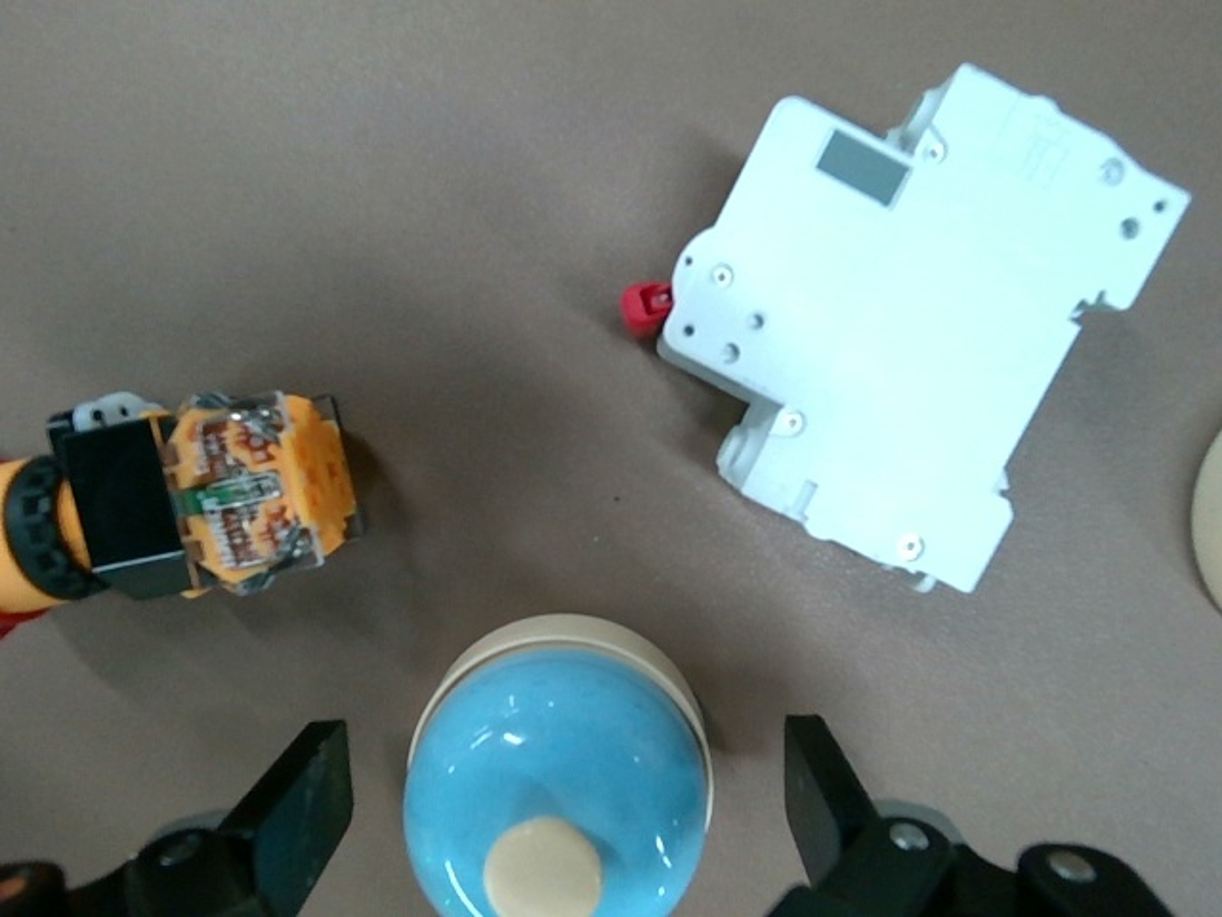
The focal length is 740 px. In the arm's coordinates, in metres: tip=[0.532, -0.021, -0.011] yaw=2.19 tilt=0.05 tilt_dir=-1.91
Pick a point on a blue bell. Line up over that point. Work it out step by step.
Blue bell: at (556, 780)
Going straight down, the gripper lands at: (566, 730)
Gap right in the image: about 0.001 m
Gap up in the image: about 0.009 m (measured in the arm's xy plane; from this camera angle, the point appears below the landing spot)
Image right, in the arm's axes = (cos(yaw), sin(yaw)) = (cos(2.19), sin(2.19)) = (-0.580, 0.814)
Image up, in the arm's axes = (-sin(yaw), cos(yaw)) = (-0.814, -0.580)
Move = gap right * image right + gap up * image up = 0.001 * (-0.580, 0.814) + 0.009 * (-0.814, -0.580) = (-0.008, -0.004) m
New position = tip + move = (0.532, -0.021) + (-0.008, -0.004) = (0.524, -0.025) m
Length of the move = sqrt((-0.008)^2 + (-0.004)^2) = 0.009 m
Already lined up (within 0.02 m)? 0.009 < 0.02, so yes
